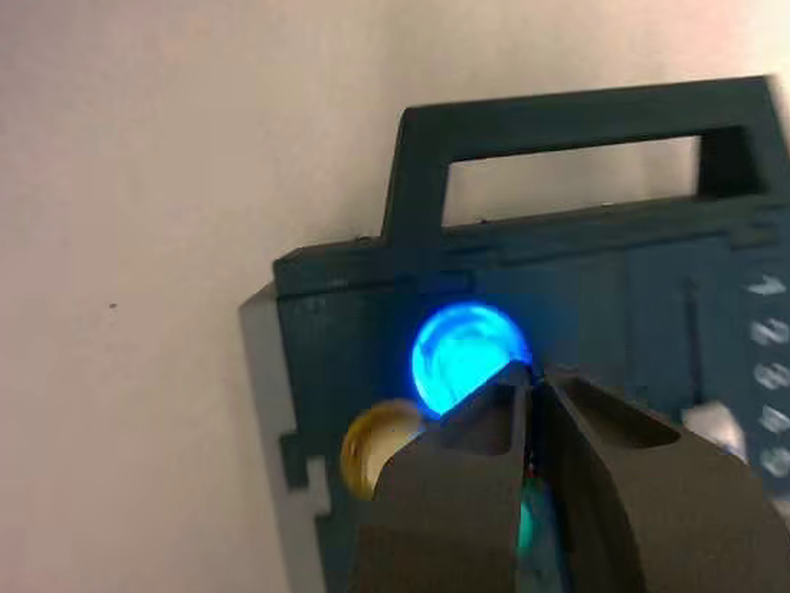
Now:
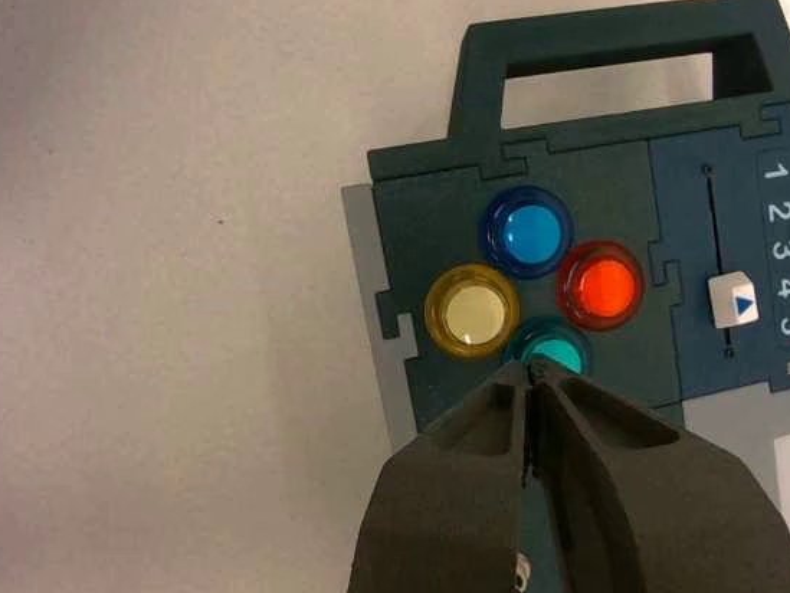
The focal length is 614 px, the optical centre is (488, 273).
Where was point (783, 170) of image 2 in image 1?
[777, 285]
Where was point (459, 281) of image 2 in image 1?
[386, 421]
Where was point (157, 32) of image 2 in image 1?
[39, 78]
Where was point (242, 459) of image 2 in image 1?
[133, 583]
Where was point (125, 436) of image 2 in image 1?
out of view
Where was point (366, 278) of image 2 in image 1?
[268, 419]
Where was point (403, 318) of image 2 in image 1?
[314, 466]
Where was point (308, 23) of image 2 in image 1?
[227, 74]
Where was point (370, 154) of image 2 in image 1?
[277, 266]
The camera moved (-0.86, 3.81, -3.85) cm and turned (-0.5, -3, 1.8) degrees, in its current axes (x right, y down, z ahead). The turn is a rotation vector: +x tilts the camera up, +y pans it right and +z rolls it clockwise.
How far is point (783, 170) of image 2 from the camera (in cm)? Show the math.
In image 1: (777, 285)
Lens distortion: small
Corrected for the turn = (777, 285) rotated by (0.5, 3, -1.8) degrees = (817, 270)
Disparity in y = 270 - 170 = 100 px
Pixels from centre = 270 - 273 = -3 px
Depth = (focal length * move down - pixels from centre * move ahead) / disparity = (614 * 3.81 - (-3) * (-3.85)) / 100 = (2339.34 - 11.55) / 100 = 2327.79 / 100 = 23.3 cm
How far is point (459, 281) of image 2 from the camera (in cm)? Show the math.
In image 1: (386, 421)
Lens distortion: small
Corrected for the turn = (386, 421) rotated by (0.5, 3, -1.8) degrees = (424, 417)
Disparity in y = 417 - 281 = 136 px
Pixels from centre = 417 - 273 = 144 px
Depth = (focal length * move down - pixels from centre * move ahead) / disparity = (614 * 3.81 - 144 * (-3.85)) / 136 = (2339.34 - (-554.4)) / 136 = 2893.74 / 136 = 21.3 cm
